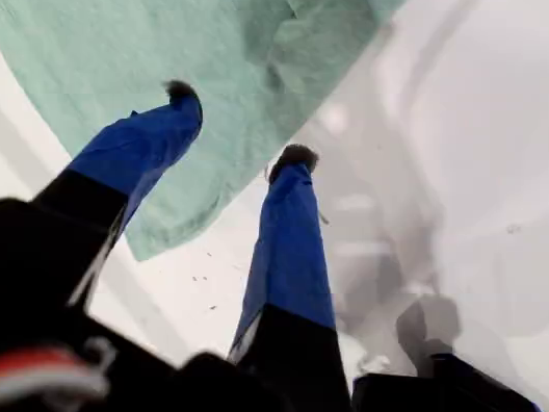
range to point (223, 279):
14.1 inches.
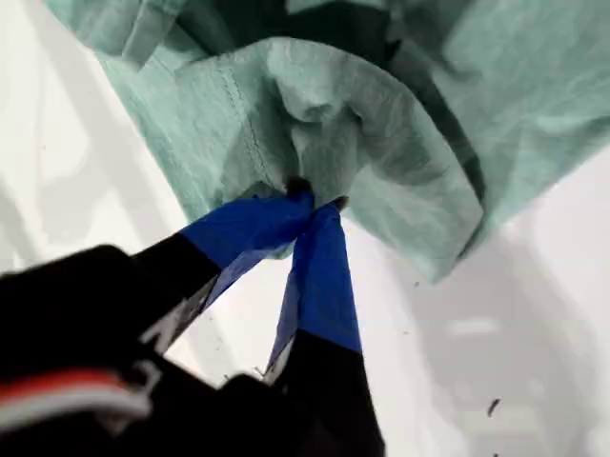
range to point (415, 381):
10.0 inches.
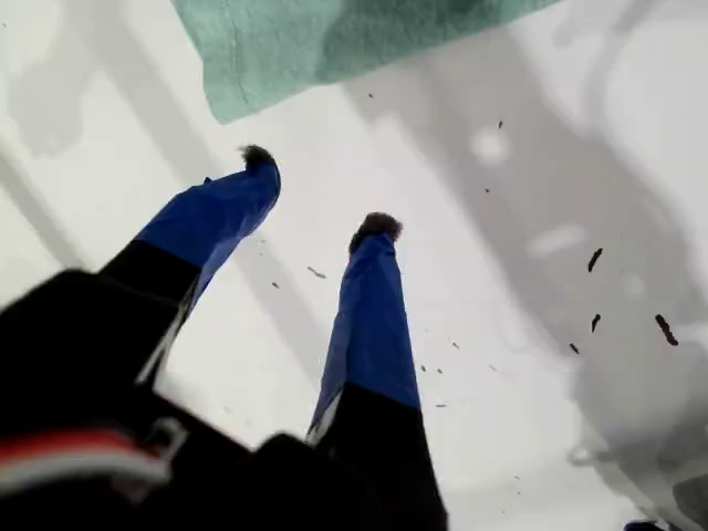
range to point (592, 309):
9.2 inches.
